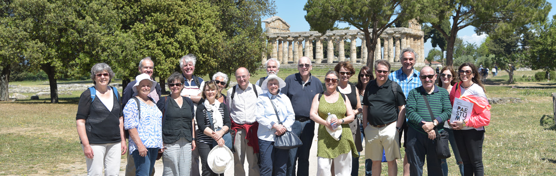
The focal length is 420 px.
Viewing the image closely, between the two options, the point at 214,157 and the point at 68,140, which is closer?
the point at 214,157

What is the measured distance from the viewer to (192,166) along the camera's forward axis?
6.59 meters

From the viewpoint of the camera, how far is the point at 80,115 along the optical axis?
5.23m

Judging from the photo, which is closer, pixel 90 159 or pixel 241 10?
pixel 90 159

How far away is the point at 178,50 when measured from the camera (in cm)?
2484

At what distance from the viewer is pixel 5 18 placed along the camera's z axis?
21.4 metres

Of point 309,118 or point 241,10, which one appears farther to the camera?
point 241,10

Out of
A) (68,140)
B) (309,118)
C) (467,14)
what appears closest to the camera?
(309,118)

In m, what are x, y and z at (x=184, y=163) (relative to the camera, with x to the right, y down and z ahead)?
(-1.36, 1.09, 6.06)

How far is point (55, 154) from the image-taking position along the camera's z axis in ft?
33.9

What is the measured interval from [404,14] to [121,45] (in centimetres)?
1653

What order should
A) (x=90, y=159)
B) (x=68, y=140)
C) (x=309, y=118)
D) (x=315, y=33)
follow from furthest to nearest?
(x=315, y=33) → (x=68, y=140) → (x=309, y=118) → (x=90, y=159)

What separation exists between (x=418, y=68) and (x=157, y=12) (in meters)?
29.8

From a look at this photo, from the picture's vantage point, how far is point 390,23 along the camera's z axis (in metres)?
26.4

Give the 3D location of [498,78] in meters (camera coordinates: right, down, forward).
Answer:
(23.09, -0.94, 43.59)

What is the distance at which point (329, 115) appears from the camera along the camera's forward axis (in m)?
6.05

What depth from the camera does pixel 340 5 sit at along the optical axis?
25.3 metres

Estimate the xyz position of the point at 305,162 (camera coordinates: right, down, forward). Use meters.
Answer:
(0.43, 1.17, 6.52)

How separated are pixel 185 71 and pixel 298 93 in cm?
201

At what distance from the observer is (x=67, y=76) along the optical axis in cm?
2325

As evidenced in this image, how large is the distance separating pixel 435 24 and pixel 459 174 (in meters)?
23.3

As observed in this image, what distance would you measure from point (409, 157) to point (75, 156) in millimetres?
7987

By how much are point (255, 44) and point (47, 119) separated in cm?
1656
